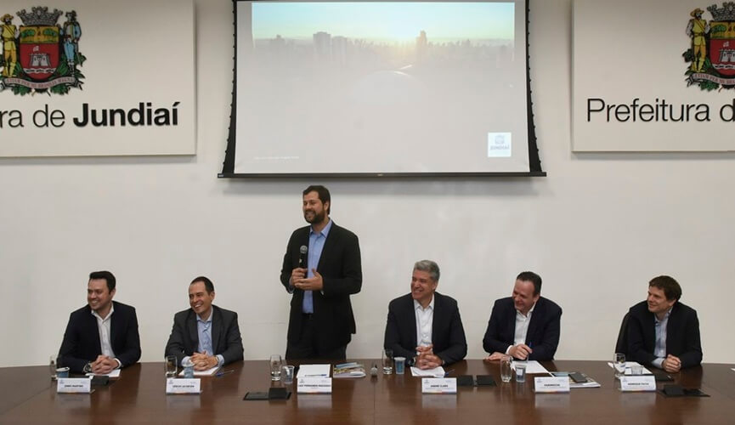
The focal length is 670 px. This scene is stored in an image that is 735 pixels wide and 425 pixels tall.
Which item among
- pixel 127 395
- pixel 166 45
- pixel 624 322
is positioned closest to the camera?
pixel 127 395

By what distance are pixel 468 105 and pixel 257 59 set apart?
164 centimetres

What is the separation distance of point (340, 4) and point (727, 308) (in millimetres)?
3817

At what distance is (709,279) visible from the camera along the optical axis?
518 centimetres

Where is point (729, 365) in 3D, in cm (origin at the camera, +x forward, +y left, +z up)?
(371, -202, -85)

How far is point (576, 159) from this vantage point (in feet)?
16.9

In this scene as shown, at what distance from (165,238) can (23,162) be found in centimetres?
125

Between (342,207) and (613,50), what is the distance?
239cm

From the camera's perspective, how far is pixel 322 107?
5.07m

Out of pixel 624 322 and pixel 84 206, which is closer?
pixel 624 322

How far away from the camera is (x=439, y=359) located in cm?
361

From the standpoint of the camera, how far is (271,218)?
5.17m

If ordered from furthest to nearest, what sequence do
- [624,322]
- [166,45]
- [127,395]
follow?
[166,45], [624,322], [127,395]

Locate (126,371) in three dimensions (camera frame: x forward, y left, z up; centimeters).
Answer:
(362, 131, -86)

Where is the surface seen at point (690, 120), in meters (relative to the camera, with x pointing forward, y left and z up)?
(5.07, -2.46, 0.70)

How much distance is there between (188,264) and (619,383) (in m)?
3.29

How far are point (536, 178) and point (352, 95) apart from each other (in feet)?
5.13

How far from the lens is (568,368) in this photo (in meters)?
3.60

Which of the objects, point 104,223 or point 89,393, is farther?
point 104,223

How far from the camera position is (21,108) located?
5098mm

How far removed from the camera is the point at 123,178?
5184 mm

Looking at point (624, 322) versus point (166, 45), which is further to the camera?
point (166, 45)

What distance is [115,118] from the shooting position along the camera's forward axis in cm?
509
